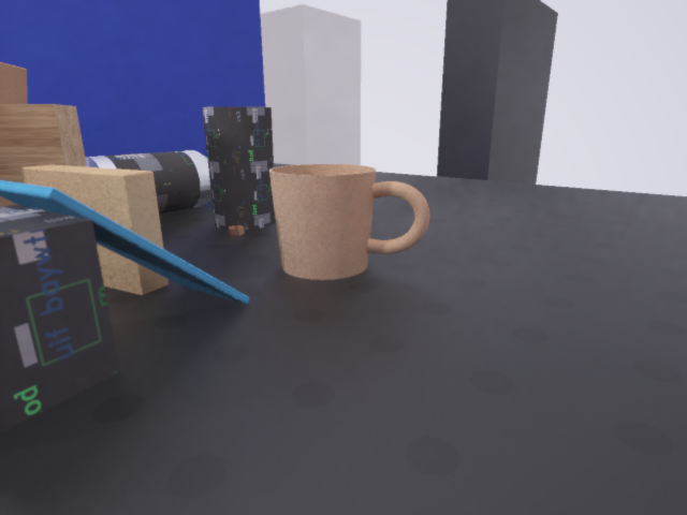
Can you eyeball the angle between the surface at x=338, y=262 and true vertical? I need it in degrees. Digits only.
5
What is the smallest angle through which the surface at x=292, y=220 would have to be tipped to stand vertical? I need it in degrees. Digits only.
4
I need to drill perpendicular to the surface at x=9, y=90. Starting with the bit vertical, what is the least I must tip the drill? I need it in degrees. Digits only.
80
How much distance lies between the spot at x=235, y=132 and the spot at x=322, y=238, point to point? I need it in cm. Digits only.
18
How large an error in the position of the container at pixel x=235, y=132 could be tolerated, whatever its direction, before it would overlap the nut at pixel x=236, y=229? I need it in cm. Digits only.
1
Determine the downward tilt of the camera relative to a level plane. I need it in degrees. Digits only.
18
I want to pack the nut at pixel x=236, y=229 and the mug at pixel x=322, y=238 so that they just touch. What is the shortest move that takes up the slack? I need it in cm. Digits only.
9
